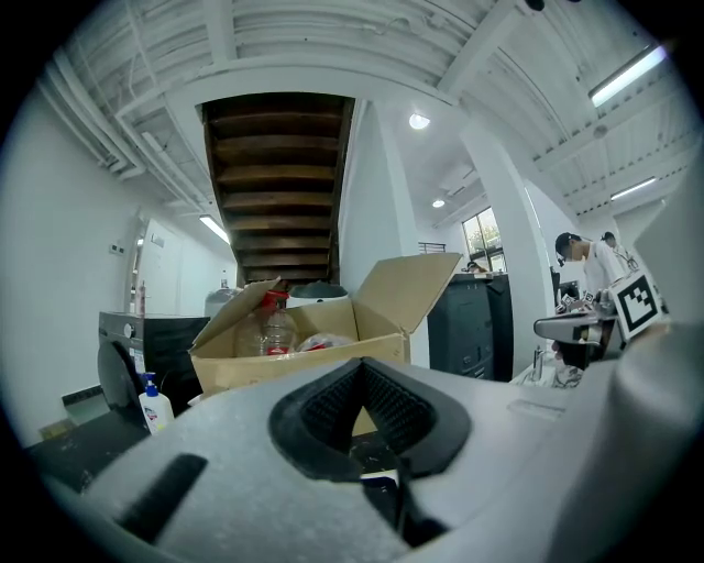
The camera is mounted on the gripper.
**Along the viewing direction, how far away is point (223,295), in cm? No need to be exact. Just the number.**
124

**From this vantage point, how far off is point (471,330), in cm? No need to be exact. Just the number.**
81

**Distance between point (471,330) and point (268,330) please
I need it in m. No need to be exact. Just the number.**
1.01

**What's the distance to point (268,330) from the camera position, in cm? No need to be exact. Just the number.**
58

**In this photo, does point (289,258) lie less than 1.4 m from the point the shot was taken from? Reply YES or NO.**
NO.

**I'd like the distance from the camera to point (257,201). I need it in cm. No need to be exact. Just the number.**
142

